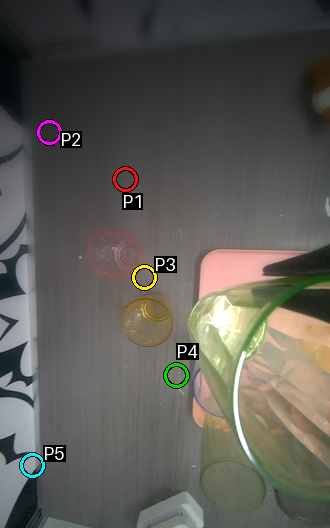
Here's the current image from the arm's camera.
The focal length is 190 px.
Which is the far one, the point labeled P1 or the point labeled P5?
Seen from the camera, of the point labeled P1 and the point labeled P5 the further one is the point labeled P5.

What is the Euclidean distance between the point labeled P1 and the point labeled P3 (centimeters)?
The real-world distance between the point labeled P1 and the point labeled P3 is approximately 20.3 cm.

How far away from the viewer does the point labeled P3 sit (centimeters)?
From where the picture was taken, the point labeled P3 is about 39.1 cm away.

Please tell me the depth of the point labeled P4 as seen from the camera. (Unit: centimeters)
The distance from the camera to the point labeled P4 is 40.4 cm.

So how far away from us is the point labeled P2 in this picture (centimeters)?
The point labeled P2 sits 38.8 cm from the camera.

